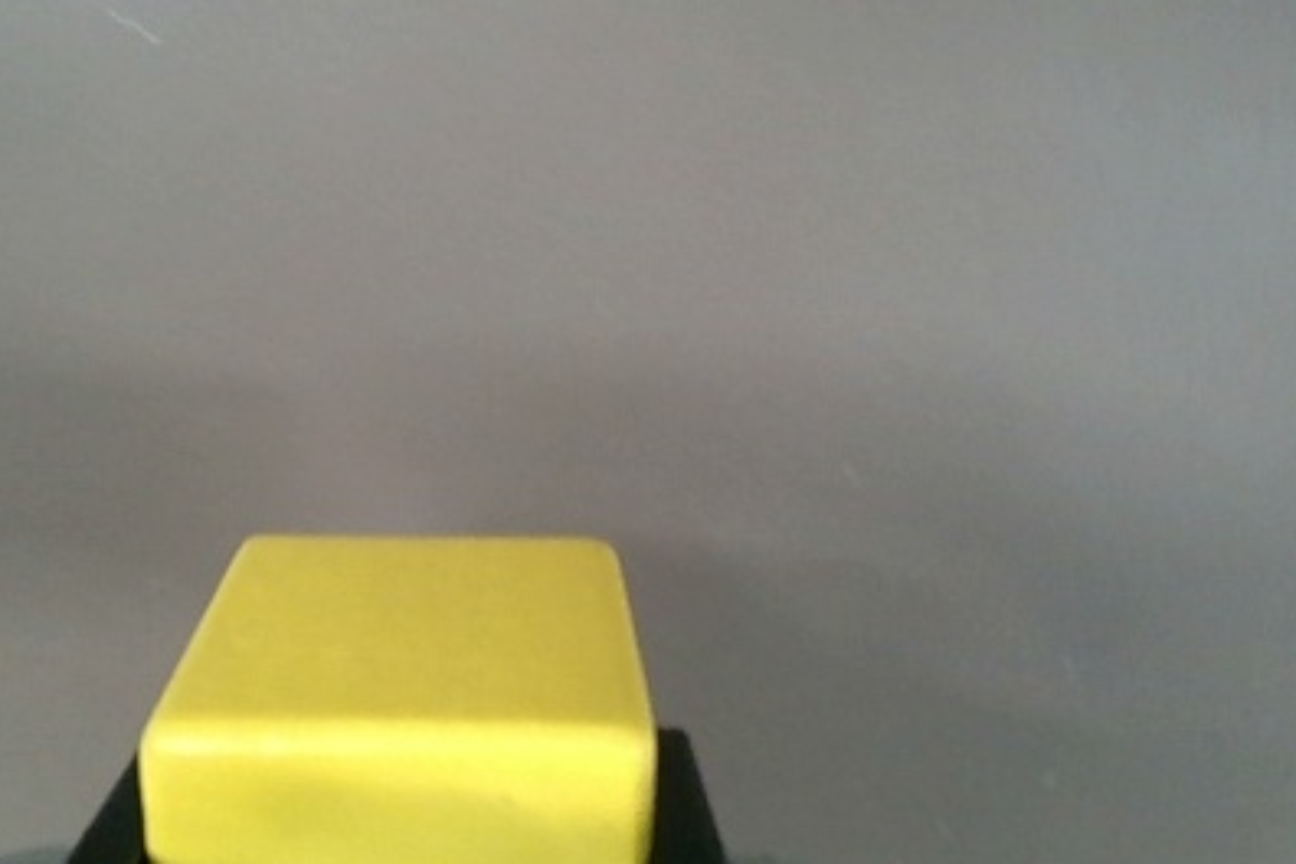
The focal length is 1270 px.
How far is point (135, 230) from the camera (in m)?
0.26
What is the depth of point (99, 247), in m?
0.27
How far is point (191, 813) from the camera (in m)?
0.12
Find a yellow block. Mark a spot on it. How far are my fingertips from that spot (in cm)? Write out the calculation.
Where the fingertips would meet: pixel (428, 796), depth ≈ 16.4 cm
Yellow block: pixel (397, 747), depth ≈ 12.2 cm
Ahead = object depth − fingertip depth = 12.2 − 16.4 = -4.2 cm
Right of the fingertips ≈ 0.0 cm
Down from the fingertips ≈ -2.0 cm
Distance = √(ahead² + right² + down²) = √((-4.2)² + 0.0² + (-2.0)²) = 4.7 cm
